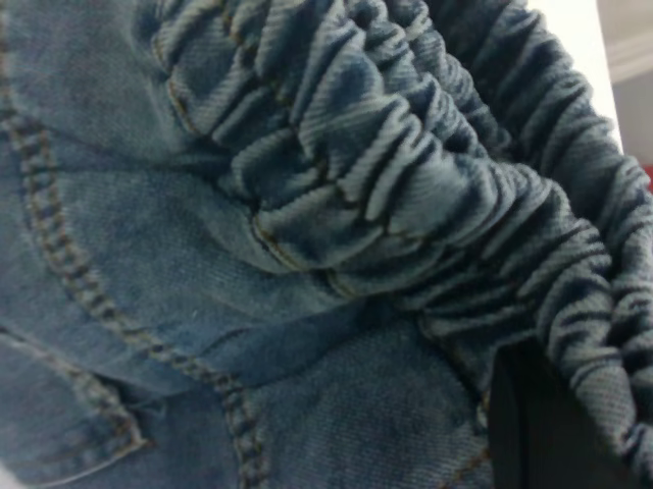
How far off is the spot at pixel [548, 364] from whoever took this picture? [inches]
The spot at pixel [548, 364] sits about 4.5 inches away.
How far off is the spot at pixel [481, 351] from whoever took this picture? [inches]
The spot at pixel [481, 351] sits about 5.3 inches away.
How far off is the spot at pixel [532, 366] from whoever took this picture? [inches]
The spot at pixel [532, 366] sits about 4.5 inches away.
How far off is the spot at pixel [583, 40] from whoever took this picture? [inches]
The spot at pixel [583, 40] sits about 28.5 inches away.
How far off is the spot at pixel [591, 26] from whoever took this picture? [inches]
The spot at pixel [591, 26] sits about 29.2 inches away.
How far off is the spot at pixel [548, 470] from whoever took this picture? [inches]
The spot at pixel [548, 470] sits about 3.3 inches away.
